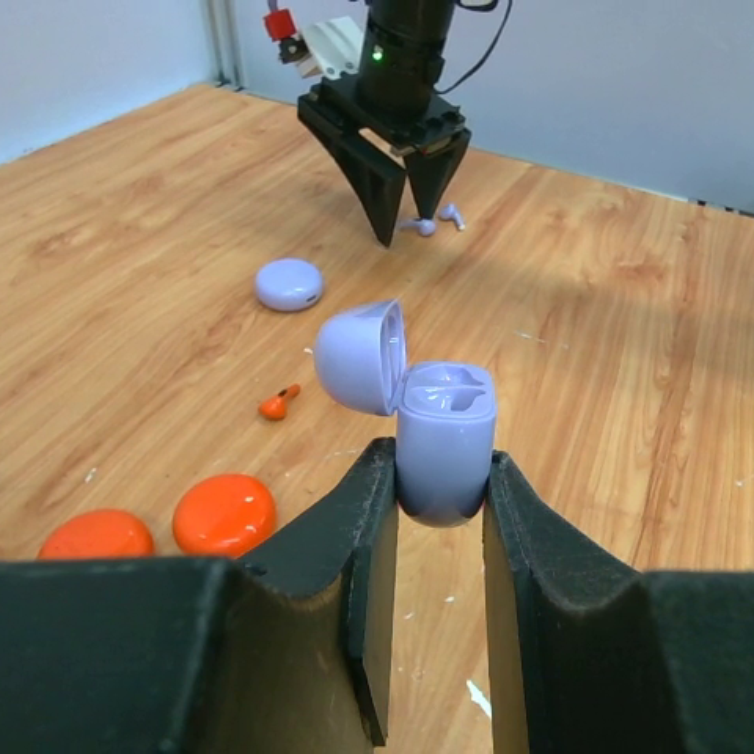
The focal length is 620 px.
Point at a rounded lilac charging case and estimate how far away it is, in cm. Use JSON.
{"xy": [443, 401], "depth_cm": 12.6}
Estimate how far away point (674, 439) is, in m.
0.383
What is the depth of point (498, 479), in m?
0.119
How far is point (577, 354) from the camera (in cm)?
43.7
